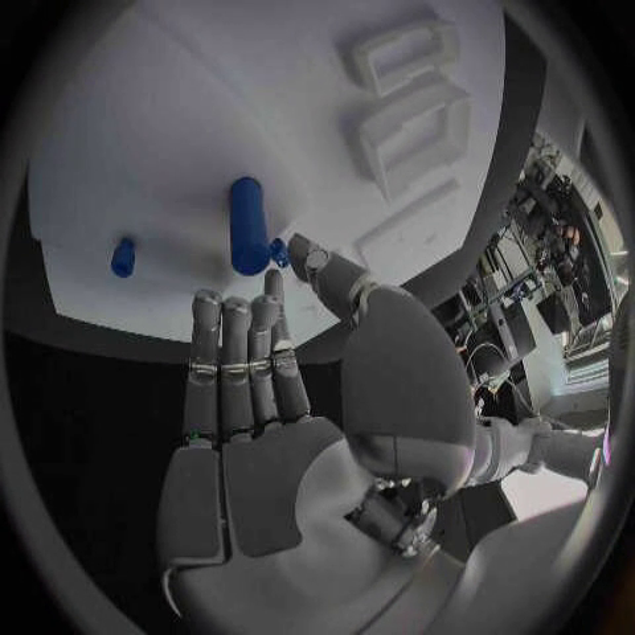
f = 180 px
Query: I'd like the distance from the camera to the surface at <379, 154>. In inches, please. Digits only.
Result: 2.8
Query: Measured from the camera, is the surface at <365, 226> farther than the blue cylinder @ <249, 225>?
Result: Yes.
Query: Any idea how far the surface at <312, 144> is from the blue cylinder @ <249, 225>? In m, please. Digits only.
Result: 0.050
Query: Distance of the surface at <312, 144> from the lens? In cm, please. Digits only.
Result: 7.5
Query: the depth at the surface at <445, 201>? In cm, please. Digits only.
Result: 12.3
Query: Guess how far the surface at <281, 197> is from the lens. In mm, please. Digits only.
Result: 93
